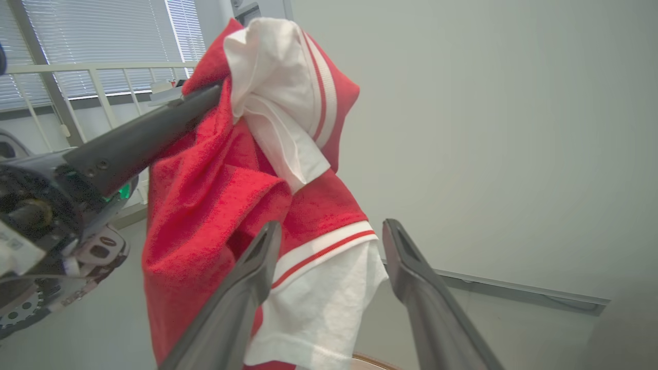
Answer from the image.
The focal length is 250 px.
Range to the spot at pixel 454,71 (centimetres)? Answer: 58.5
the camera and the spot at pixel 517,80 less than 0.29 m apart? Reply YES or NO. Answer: NO
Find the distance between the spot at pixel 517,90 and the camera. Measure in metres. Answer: 0.540
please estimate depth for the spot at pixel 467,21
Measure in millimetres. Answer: 533
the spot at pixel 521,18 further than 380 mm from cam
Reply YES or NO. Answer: YES
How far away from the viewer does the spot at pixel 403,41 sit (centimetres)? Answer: 61.0
